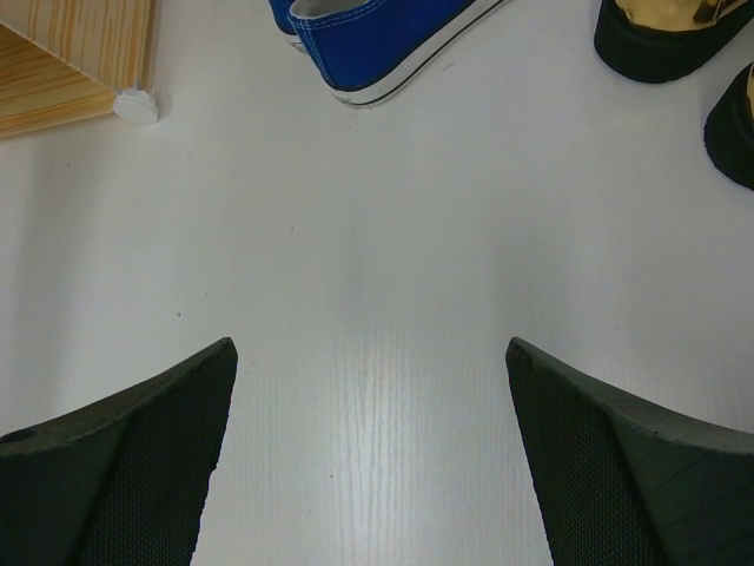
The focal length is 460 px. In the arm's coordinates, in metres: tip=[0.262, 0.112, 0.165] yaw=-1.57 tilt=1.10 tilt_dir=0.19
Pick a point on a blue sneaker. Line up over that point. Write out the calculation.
Blue sneaker: pixel (370, 46)
Where the gripper would land: (457, 362)
Error right in the image ≈ -0.040 m
Error up in the image ≈ 0.203 m
Image right, in the arm's axes = (cos(yaw), sin(yaw)) = (cos(-1.57), sin(-1.57)) = (0.001, -1.000)
Image up, in the arm's axes = (-sin(yaw), cos(yaw)) = (1.000, 0.001)
Move = error right × image right + error up × image up = -0.040 × (0.001, -1.000) + 0.203 × (1.000, 0.001) = (0.203, 0.040) m
New position = tip + move = (0.262, 0.112) + (0.203, 0.040) = (0.465, 0.152) m
Distance to move = √(0.203² + 0.040²) = 0.207 m
Lined up before moving (within 0.02 m)? 0.207 ≥ 0.02, so no
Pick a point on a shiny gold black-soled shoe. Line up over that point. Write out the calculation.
Shiny gold black-soled shoe: pixel (648, 40)
Where the gripper would land: (457, 362)
Error right in the image ≈ 0.119 m
Error up in the image ≈ 0.170 m
Image right, in the arm's axes = (cos(yaw), sin(yaw)) = (cos(-1.57), sin(-1.57)) = (0.001, -1.000)
Image up, in the arm's axes = (-sin(yaw), cos(yaw)) = (1.000, 0.001)
Move = error right × image right + error up × image up = 0.119 × (0.001, -1.000) + 0.170 × (1.000, 0.001) = (0.170, -0.119) m
New position = tip + move = (0.262, 0.112) + (0.170, -0.119) = (0.432, -0.007) m
Distance to move = √(0.170² + (-0.119)²) = 0.208 m
Lined up before moving (within 0.02 m)? 0.208 ≥ 0.02, so no
